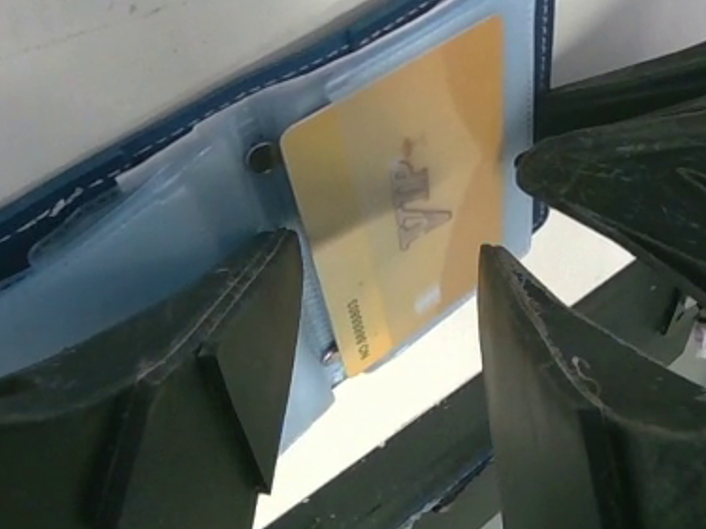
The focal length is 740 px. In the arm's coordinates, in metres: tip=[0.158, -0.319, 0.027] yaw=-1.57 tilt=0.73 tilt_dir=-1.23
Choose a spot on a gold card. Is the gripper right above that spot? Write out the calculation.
Gold card: pixel (396, 166)
Where the gripper would land: (348, 221)
Offset right in the picture ~ 0.013 m
Offset up in the picture ~ 0.009 m
Picture right, in the arm's axes = (cos(yaw), sin(yaw)) = (cos(-1.57), sin(-1.57)) = (0.001, -1.000)
Picture up, in the arm's axes = (-sin(yaw), cos(yaw)) = (1.000, 0.001)
Move = offset right * picture right + offset up * picture up = 0.013 * (0.001, -1.000) + 0.009 * (1.000, 0.001) = (0.009, -0.013) m
New position = tip + move = (0.158, -0.319) + (0.009, -0.013) = (0.167, -0.332) m
Distance to move = sqrt(0.009**2 + (-0.013)**2) = 0.016 m
Lined up (within 0.02 m)? 0.016 < 0.02, so yes
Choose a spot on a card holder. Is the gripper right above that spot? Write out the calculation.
Card holder: pixel (128, 226)
Where the gripper would land: (348, 221)
Offset right in the picture ~ -0.043 m
Offset up in the picture ~ 0.023 m
Picture right, in the arm's axes = (cos(yaw), sin(yaw)) = (cos(-1.57), sin(-1.57)) = (0.001, -1.000)
Picture up, in the arm's axes = (-sin(yaw), cos(yaw)) = (1.000, 0.001)
Move = offset right * picture right + offset up * picture up = -0.043 * (0.001, -1.000) + 0.023 * (1.000, 0.001) = (0.023, 0.043) m
New position = tip + move = (0.158, -0.319) + (0.023, 0.043) = (0.181, -0.276) m
Distance to move = sqrt(0.023**2 + 0.043**2) = 0.049 m
Lined up (within 0.02 m)? 0.049 >= 0.02, so no
